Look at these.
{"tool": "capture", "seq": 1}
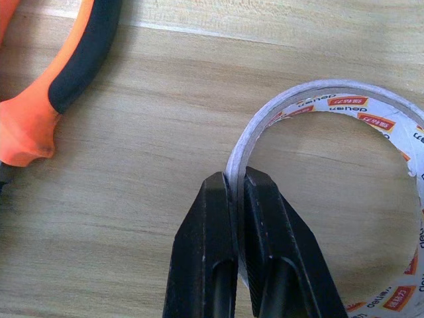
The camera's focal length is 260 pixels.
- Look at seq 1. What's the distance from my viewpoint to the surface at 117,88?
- 11.0 centimeters or so.
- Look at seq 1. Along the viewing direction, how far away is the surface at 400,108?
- Its depth is about 9.5 centimeters.
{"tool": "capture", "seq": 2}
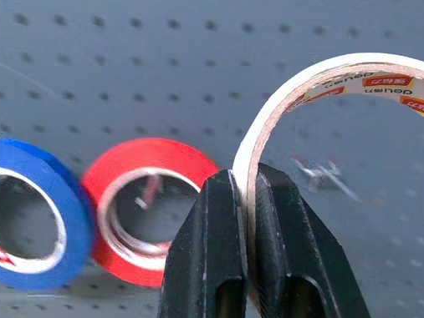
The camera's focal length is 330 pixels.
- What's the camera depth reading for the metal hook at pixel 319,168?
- 23.4 centimeters, roughly.
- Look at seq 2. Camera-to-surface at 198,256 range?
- It's roughly 6.4 centimeters from the lens.
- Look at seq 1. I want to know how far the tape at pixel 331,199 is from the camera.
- Approximately 10.9 centimeters.
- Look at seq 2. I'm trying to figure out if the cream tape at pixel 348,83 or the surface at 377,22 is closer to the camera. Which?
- The closer one is the cream tape at pixel 348,83.
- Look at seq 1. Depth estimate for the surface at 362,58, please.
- That's 11.5 centimeters.
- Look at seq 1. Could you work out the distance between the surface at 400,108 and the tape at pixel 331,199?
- That's roughly 4.3 centimeters.
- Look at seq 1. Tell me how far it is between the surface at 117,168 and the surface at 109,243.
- Best guess: 3.1 centimeters.
